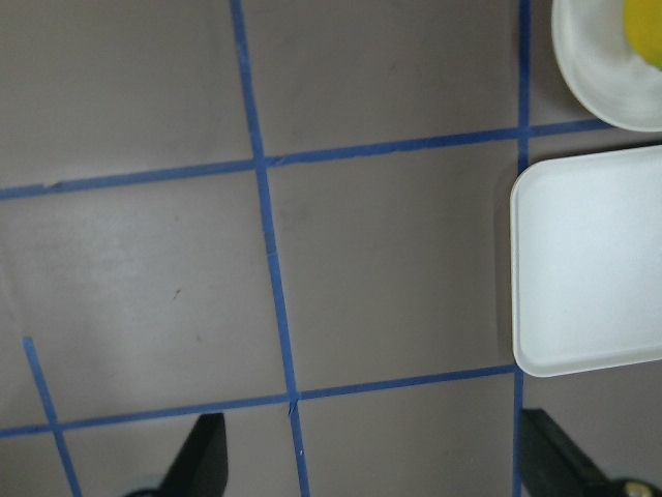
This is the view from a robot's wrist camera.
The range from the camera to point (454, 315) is 47.8 cm.
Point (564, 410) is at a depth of 51.9 cm.
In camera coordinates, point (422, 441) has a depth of 52.1 cm.
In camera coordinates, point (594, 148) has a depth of 43.6 cm.
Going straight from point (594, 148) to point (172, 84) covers 37.6 cm.
